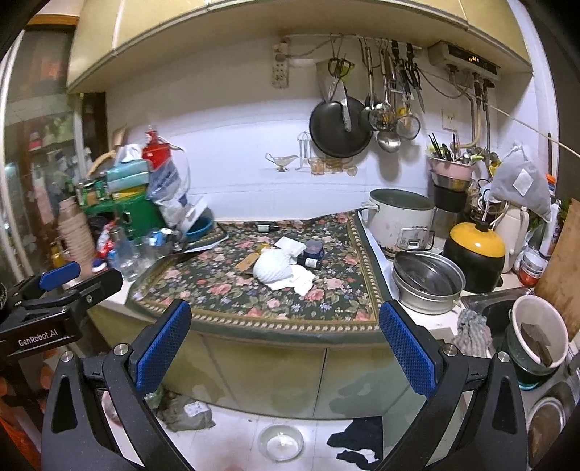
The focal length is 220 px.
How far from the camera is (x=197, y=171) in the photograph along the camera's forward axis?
2.974ft

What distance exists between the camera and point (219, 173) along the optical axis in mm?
900

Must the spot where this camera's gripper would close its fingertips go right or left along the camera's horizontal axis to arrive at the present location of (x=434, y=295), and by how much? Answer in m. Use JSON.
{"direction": "right", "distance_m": 0.354}

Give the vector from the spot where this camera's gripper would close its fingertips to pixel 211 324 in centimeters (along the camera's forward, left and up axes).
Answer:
(36.0, 17.4, -16.7)

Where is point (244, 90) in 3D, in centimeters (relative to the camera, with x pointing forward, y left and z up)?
(72.6, 15.5, 59.1)

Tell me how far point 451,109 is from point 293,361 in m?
1.107

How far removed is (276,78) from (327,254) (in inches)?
27.02

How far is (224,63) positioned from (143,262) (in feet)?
2.707

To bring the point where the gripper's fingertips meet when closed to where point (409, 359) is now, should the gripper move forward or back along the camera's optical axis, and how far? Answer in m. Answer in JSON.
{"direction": "back", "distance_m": 0.052}

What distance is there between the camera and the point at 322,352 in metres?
0.500

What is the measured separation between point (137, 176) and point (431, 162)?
114.6 cm

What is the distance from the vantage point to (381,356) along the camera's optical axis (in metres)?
0.491

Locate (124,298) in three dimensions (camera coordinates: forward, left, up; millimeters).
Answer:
(551, 503, -187)

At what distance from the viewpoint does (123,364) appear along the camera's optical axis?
60 millimetres

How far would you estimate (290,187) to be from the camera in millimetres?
894

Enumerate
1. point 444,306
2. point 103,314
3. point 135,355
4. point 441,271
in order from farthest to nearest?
1. point 103,314
2. point 441,271
3. point 444,306
4. point 135,355

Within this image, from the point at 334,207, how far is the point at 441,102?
0.684 metres

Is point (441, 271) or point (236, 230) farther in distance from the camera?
point (236, 230)

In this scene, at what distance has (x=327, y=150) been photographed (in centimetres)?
76.5

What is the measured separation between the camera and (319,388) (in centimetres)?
60.5

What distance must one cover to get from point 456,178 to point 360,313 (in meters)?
0.599

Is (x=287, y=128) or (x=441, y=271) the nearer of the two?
(x=441, y=271)

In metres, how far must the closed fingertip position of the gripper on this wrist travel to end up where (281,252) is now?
0.524

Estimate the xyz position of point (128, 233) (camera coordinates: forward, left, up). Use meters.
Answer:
(0.687, 0.580, 0.024)

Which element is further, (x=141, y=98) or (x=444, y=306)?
(x=141, y=98)

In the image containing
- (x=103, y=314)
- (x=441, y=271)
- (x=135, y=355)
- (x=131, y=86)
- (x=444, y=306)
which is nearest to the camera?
(x=135, y=355)

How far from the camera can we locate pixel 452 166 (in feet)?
1.910
